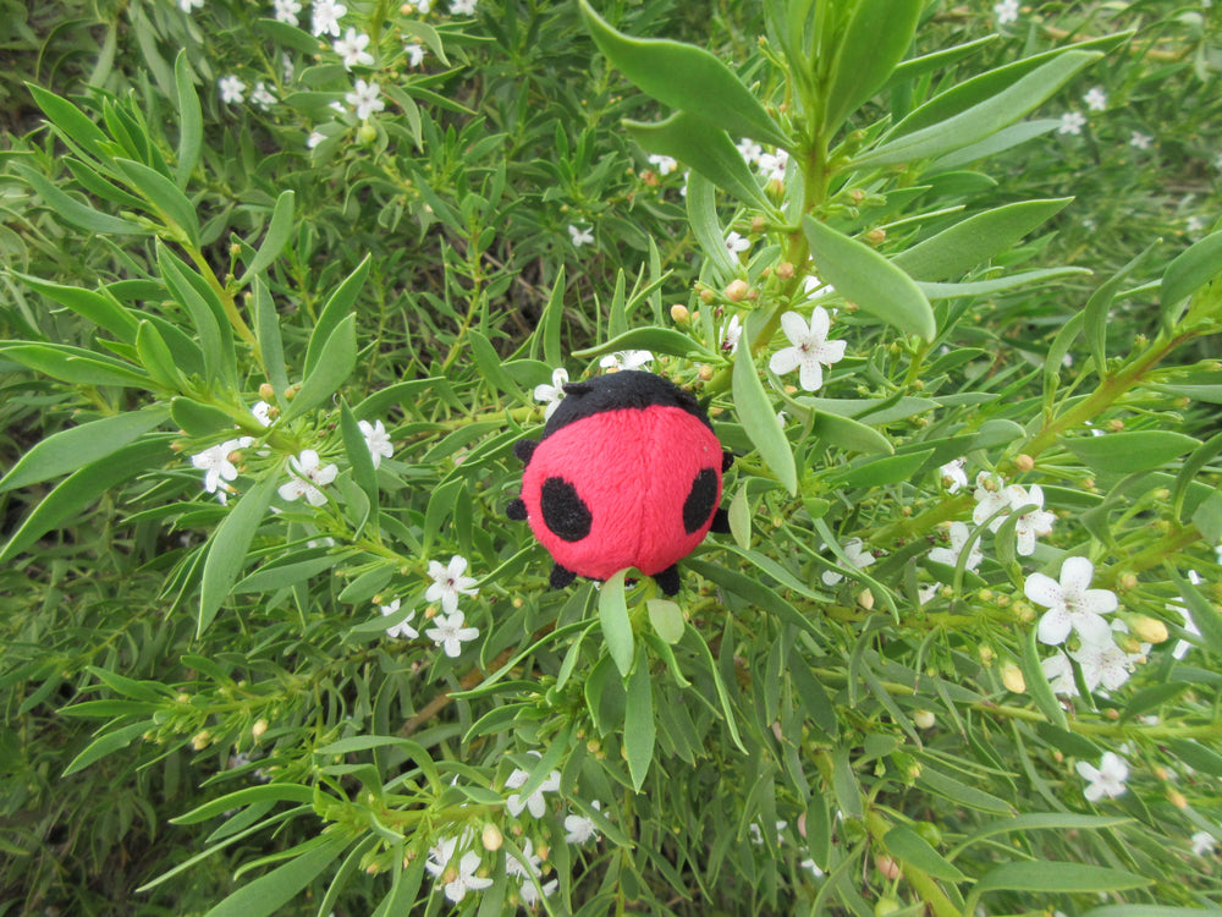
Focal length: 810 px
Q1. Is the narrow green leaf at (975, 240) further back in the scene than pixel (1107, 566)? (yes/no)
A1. No

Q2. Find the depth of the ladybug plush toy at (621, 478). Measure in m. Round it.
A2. 0.18 meters

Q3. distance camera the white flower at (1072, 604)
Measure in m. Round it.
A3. 0.18 meters

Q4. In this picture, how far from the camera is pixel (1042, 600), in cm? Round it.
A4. 17 centimeters

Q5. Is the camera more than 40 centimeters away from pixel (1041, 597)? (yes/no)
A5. No

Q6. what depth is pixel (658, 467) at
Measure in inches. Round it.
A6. 7 inches

